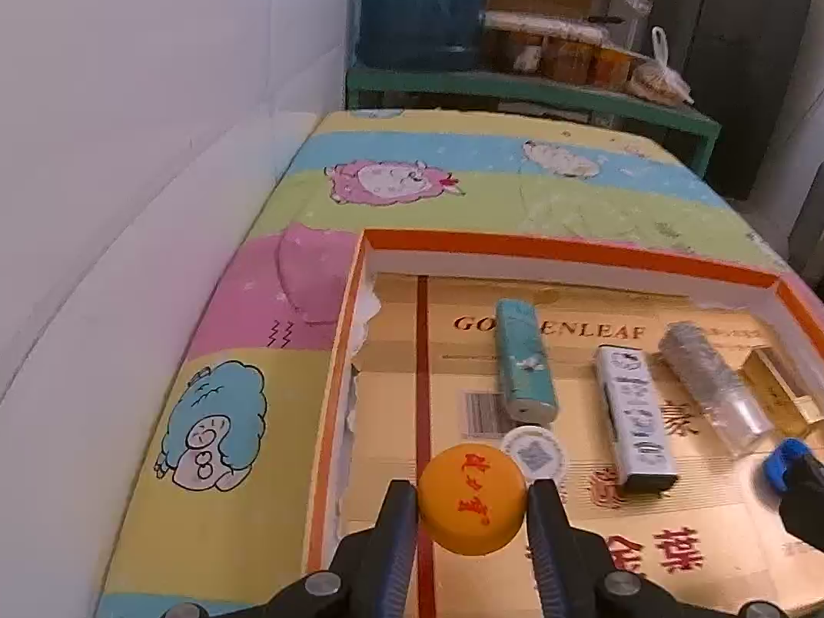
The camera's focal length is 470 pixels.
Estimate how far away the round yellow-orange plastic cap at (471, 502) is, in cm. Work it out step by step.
Actual size ≈ 3.0 cm
Edge pixels: (471, 443), (471, 555)
Size in the image = 555 − 443 = 112 px
Distance from the camera = focal length × actual size ÷ size in the image = 470 × 3.0 ÷ 112 = 12.6 cm
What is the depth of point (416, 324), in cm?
24.8
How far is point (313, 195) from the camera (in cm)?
35.9
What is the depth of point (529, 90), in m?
0.806
